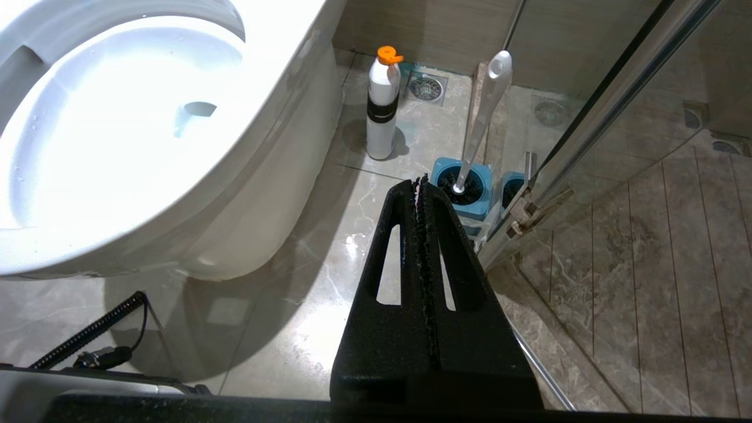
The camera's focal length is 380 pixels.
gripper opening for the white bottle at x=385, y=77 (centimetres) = 5.5
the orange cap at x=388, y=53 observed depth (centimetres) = 64.6
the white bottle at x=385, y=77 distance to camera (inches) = 25.9
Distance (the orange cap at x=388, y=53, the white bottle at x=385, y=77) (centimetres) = 3.9
